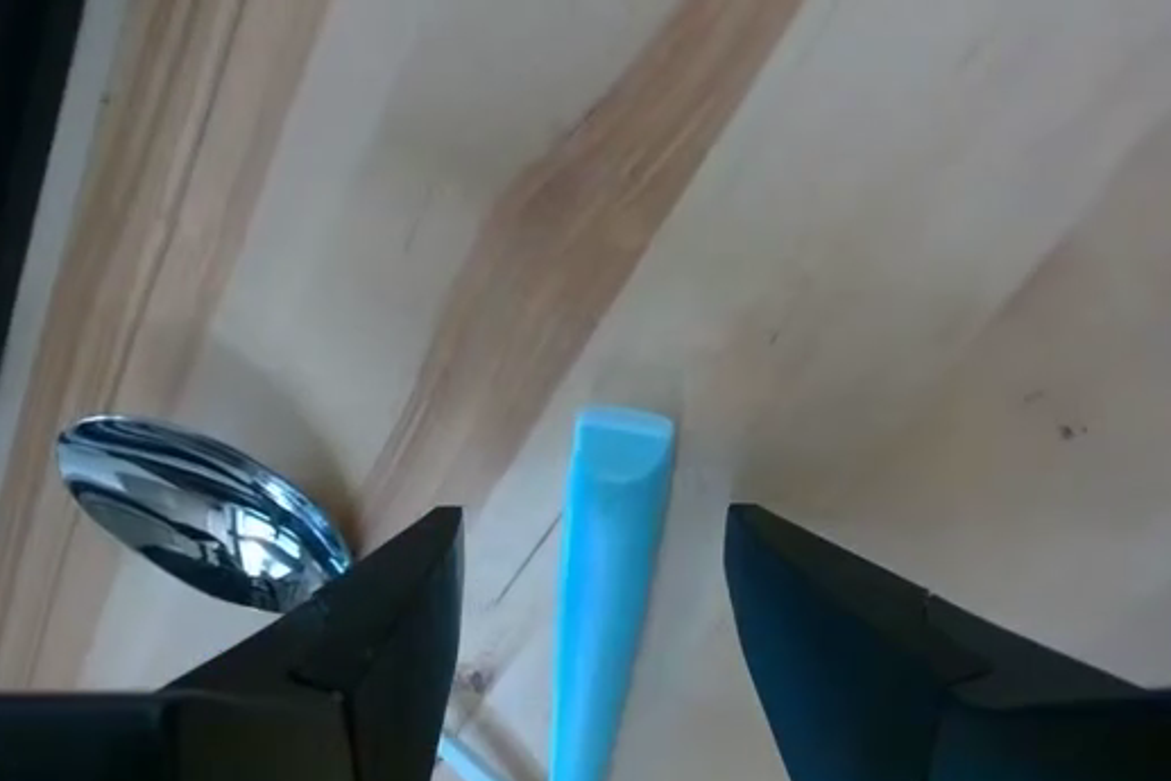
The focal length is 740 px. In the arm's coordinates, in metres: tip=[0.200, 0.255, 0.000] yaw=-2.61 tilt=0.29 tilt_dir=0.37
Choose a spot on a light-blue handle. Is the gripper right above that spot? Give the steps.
Light-blue handle: pixel (617, 487)
Going straight down, the gripper lands at: (603, 540)
Error right in the picture ≈ 0.002 m
Error up in the picture ≈ 0.009 m
Picture right, in the arm's axes = (cos(yaw), sin(yaw)) = (cos(-2.61), sin(-2.61)) = (-0.862, -0.507)
Picture up, in the arm's axes = (-sin(yaw), cos(yaw)) = (0.507, -0.862)
Move = error right · picture right + error up · picture up = 0.002 · (-0.862, -0.507) + 0.009 · (0.507, -0.862) = (0.003, -0.009) m
Target = tip + move = (0.200, 0.255) + (0.003, -0.009) = (0.203, 0.246) m
Distance to move = √(0.003² + (-0.009)²) = 0.009 m
Lined up (within 0.02 m)? 0.009 < 0.02, so yes
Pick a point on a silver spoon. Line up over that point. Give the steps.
Silver spoon: pixel (184, 499)
Going straight down, the gripper lands at: (603, 540)
Error right in the picture ≈ -0.068 m
Error up in the picture ≈ 0.002 m
Picture right, in the arm's axes = (cos(yaw), sin(yaw)) = (cos(-2.61), sin(-2.61)) = (-0.862, -0.507)
Picture up, in the arm's axes = (-sin(yaw), cos(yaw)) = (0.507, -0.862)
Move = error right · picture right + error up · picture up = -0.068 · (-0.862, -0.507) + 0.002 · (0.507, -0.862) = (0.060, 0.033) m
Target = tip + move = (0.200, 0.255) + (0.060, 0.033) = (0.260, 0.288) m
Distance to move = √(0.060² + 0.033²) = 0.068 m
Lined up before moving (within 0.02 m)? 0.068 ≥ 0.02, so no
